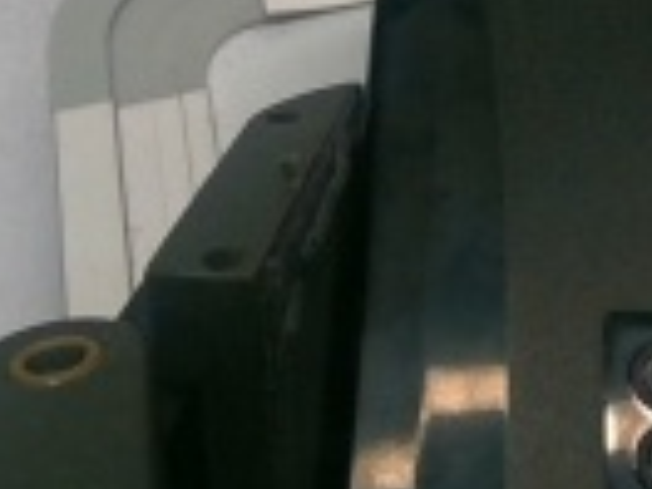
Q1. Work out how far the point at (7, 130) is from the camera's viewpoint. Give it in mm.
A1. About 140 mm

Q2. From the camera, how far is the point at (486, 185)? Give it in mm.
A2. About 85 mm

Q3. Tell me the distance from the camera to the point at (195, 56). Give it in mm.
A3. About 127 mm

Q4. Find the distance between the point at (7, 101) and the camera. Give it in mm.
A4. About 142 mm

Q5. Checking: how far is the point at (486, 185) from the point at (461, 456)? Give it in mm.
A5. About 22 mm

